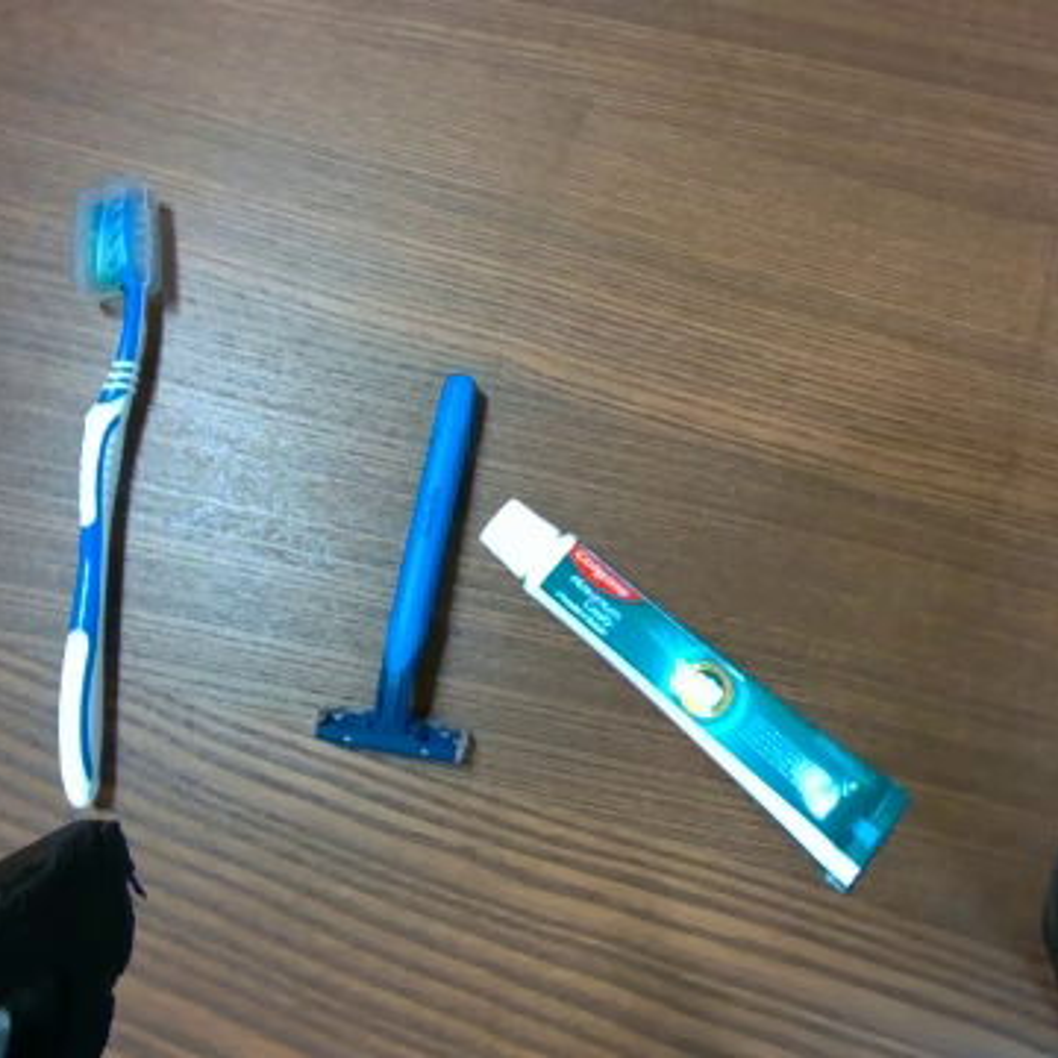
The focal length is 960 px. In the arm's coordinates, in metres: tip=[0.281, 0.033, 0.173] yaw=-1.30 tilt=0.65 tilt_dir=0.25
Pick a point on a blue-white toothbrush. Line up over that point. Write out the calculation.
Blue-white toothbrush: at (113, 254)
Spot straight below the gripper: (577, 770)
Error right in the image ≈ -0.144 m
Error up in the image ≈ 0.153 m
Image right, in the arm's axes = (cos(yaw), sin(yaw)) = (cos(-1.30), sin(-1.30)) = (0.267, -0.964)
Image up, in the arm's axes = (-sin(yaw), cos(yaw)) = (0.964, 0.267)
Move = error right × image right + error up × image up = -0.144 × (0.267, -0.964) + 0.153 × (0.964, 0.267) = (0.109, 0.180) m
Goal = tip + move = (0.281, 0.033) + (0.109, 0.180) = (0.390, 0.213) m
Length of the move = √(0.109² + 0.180²) = 0.210 m
Lined up before the move (within 0.02 m)? 0.210 ≥ 0.02, so no
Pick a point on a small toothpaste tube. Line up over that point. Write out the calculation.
Small toothpaste tube: at (833, 797)
Spot straight below the gripper: (577, 770)
Error right in the image ≈ 0.072 m
Error up in the image ≈ -0.006 m
Image right, in the arm's axes = (cos(yaw), sin(yaw)) = (cos(-1.30), sin(-1.30)) = (0.267, -0.964)
Image up, in the arm's axes = (-sin(yaw), cos(yaw)) = (0.964, 0.267)
Move = error right × image right + error up × image up = 0.072 × (0.267, -0.964) + (-0.006) × (0.964, 0.267) = (0.013, -0.071) m
Goal = tip + move = (0.281, 0.033) + (0.013, -0.071) = (0.294, -0.038) m
Length of the move = √(0.013² + (-0.071)²) = 0.072 m
Lined up before the move (within 0.02 m)? 0.072 ≥ 0.02, so no
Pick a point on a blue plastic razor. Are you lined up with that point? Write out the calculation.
Blue plastic razor: at (389, 730)
Spot straight below the gripper: (577, 770)
Error right in the image ≈ -0.053 m
Error up in the image ≈ 0.012 m
Image right, in the arm's axes = (cos(yaw), sin(yaw)) = (cos(-1.30), sin(-1.30)) = (0.267, -0.964)
Image up, in the arm's axes = (-sin(yaw), cos(yaw)) = (0.964, 0.267)
Move = error right × image right + error up × image up = -0.053 × (0.267, -0.964) + 0.012 × (0.964, 0.267) = (-0.003, 0.054) m
Goal = tip + move = (0.281, 0.033) + (-0.003, 0.054) = (0.278, 0.087) m
Length of the move = √((-0.003)² + 0.054²) = 0.054 m
Lined up (within 0.02 m)? 0.054 ≥ 0.02, so no
